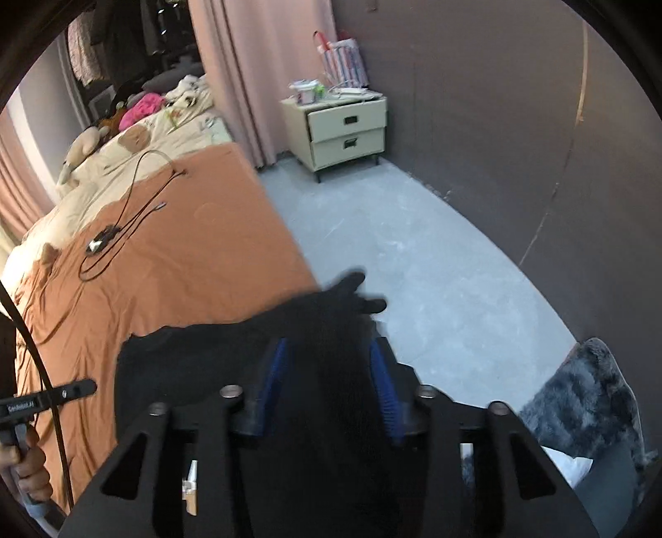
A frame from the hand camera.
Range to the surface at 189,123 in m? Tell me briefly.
That's 1.217 m.
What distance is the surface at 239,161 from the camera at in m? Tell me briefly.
Roughly 0.627 m.
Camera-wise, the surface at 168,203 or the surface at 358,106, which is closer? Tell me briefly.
The surface at 168,203 is closer to the camera.
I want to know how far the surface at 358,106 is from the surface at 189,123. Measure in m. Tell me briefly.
The distance is about 1.000 m.
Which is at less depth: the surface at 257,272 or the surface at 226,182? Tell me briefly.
Closer: the surface at 257,272
